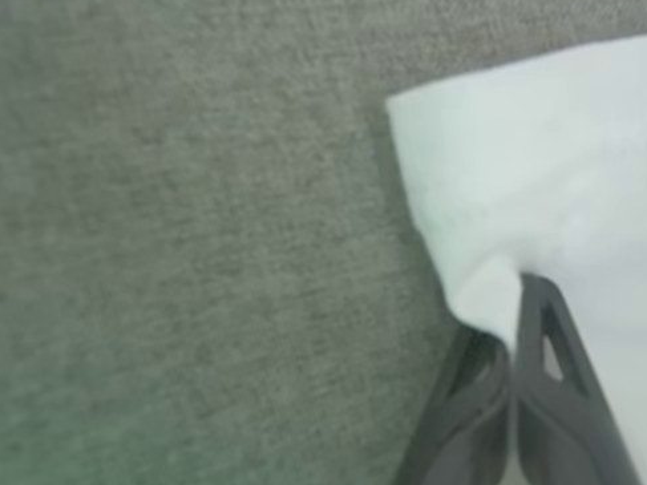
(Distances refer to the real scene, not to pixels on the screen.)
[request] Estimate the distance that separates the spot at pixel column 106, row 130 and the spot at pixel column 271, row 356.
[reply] 0.035 m
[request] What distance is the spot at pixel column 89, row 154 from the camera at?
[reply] 0.091 m
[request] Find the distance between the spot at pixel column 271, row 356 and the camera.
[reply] 0.092 m
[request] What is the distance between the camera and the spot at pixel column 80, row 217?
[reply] 0.090 m
